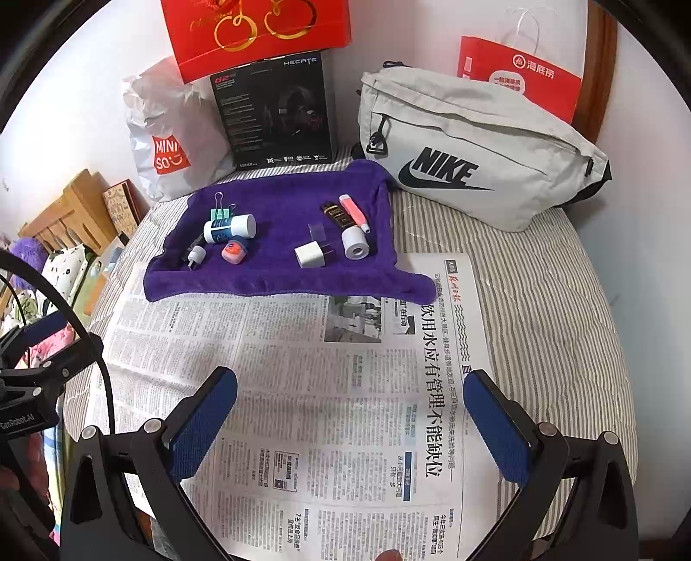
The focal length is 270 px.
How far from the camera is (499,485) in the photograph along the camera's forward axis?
17.7 centimetres

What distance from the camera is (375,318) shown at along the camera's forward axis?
0.957 ft

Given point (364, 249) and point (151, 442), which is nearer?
point (151, 442)

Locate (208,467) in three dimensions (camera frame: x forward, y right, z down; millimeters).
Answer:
(200, -145, 176)

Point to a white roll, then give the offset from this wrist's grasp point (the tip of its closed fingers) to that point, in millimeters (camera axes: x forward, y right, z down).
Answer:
(356, 243), offset (182, 5, -96)

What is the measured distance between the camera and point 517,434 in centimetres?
6.1

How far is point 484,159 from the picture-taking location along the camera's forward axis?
0.295 m

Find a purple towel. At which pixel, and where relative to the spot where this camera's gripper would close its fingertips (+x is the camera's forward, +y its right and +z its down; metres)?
(276, 281), offset (0.167, -0.086, -0.051)

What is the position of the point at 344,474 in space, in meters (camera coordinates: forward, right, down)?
(0.201, -0.006, 0.164)

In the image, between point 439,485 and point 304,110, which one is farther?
point 304,110

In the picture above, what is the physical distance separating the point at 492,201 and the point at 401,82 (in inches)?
8.80

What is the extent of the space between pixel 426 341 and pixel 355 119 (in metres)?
0.468

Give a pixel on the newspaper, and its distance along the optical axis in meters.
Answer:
[302,388], 0.249 meters

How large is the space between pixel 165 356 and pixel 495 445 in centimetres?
35.1

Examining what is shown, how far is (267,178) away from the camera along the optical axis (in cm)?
40.8

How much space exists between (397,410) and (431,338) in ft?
0.280

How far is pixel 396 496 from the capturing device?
0.187 meters

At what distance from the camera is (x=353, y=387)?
0.247m

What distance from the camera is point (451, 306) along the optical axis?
0.946ft

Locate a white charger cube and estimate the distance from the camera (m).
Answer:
[309, 255], 0.309 m

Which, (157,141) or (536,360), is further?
(157,141)
